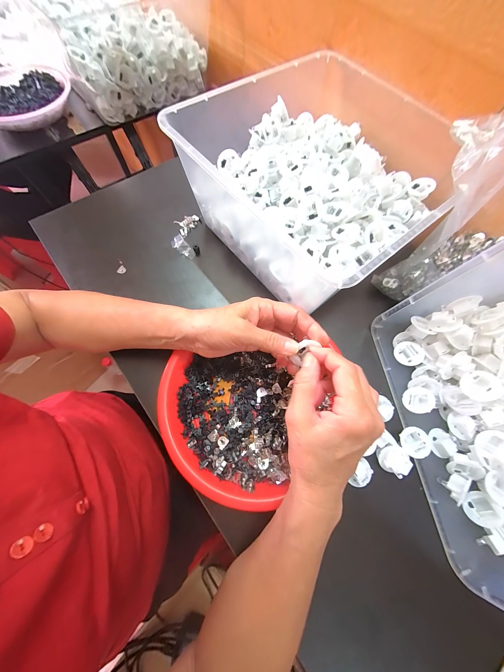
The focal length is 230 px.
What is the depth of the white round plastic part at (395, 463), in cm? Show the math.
Opposite edges: (382, 448), (406, 476)
Real size ~ 4.3 cm
Size in pixels = sqrt((406 - 382)**2 + (476 - 448)**2) = 37 px
Distance = focal length * real size / size in pixels = 230 * 4.3 / 37 = 26.7 cm
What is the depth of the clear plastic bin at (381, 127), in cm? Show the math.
Opposite edges: (205, 225), (441, 116)
Real size ~ 37.2 cm
Size in pixels = sqrt((441 - 205)**2 + (225 - 116)**2) = 260 px
Distance = focal length * real size / size in pixels = 230 * 37.2 / 260 = 32.9 cm
